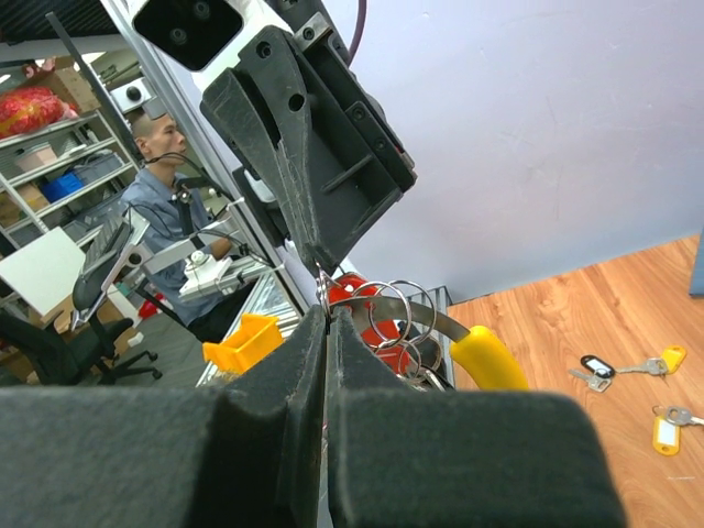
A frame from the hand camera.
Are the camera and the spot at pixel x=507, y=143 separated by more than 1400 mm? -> No.
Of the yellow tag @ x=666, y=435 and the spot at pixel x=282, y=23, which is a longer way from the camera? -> The yellow tag @ x=666, y=435.
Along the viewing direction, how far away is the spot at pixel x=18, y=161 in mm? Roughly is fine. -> 3740 mm.
